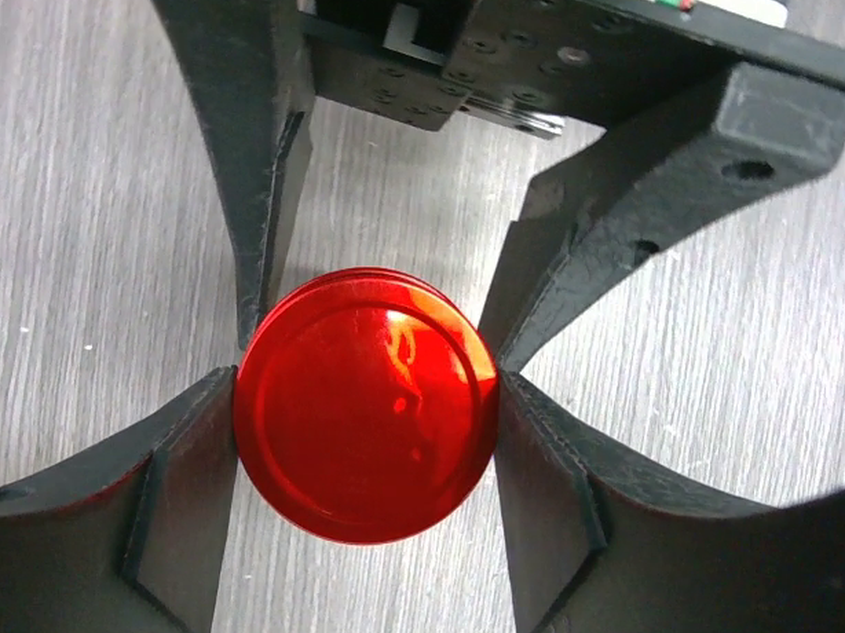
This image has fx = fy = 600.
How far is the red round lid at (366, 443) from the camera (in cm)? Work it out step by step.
Physical span ≈ 6.3 cm
Opposite edges: (366, 269), (366, 542)
Span in pixels = 542 - 269 = 273 px
Distance from the camera = focal length * physical span / span in pixels = 600 * 6.3 / 273 = 13.8 cm
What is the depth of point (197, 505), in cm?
10.8
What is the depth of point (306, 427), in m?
0.13
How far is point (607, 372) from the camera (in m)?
0.26
